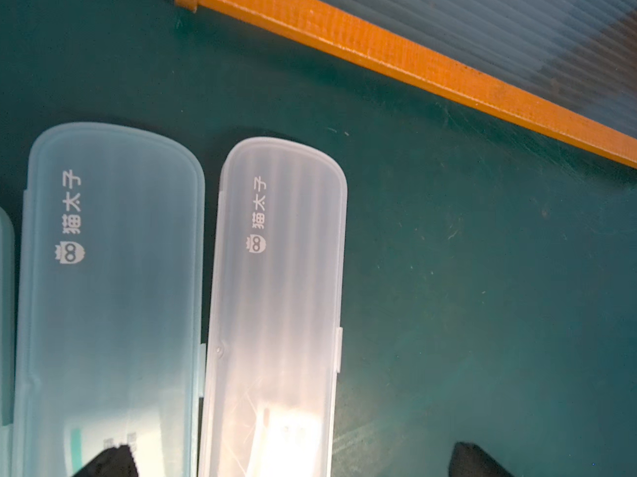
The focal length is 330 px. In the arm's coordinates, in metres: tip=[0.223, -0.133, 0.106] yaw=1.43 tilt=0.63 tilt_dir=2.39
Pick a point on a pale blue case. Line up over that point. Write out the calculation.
Pale blue case: at (108, 377)
Spot straight below the gripper: (234, 366)
Error right in the image ~ -0.057 m
Error up in the image ~ 0.002 m
Image right, in the arm's axes = (cos(yaw), sin(yaw)) = (cos(1.43), sin(1.43)) = (0.140, 0.990)
Image up, in the arm's axes = (-sin(yaw), cos(yaw)) = (-0.990, 0.140)
Move = error right * image right + error up * image up = -0.057 * (0.140, 0.990) + 0.002 * (-0.990, 0.140) = (-0.010, -0.056) m
New position = tip + move = (0.223, -0.133) + (-0.010, -0.056) = (0.213, -0.189) m
Distance to move = sqrt((-0.010)**2 + (-0.056)**2) = 0.057 m
Lined up already (within 0.02 m)? 0.057 >= 0.02, so no
